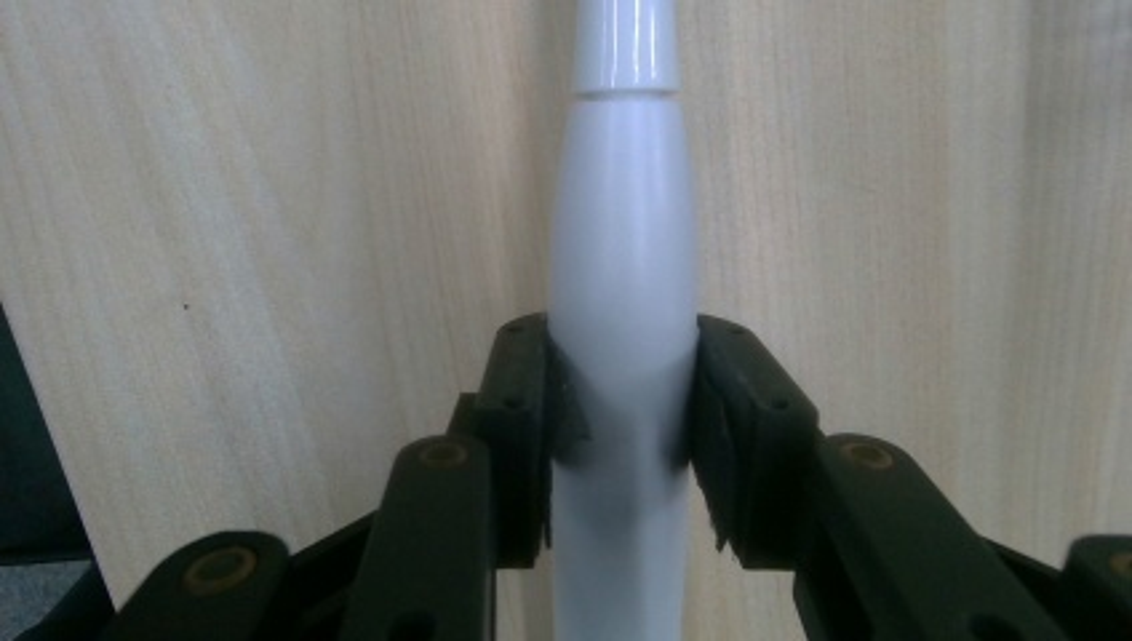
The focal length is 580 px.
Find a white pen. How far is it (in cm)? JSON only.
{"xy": [620, 268], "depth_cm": 8.3}
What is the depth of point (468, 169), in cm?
11.1
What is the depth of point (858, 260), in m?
0.120
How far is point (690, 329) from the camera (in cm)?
8.9
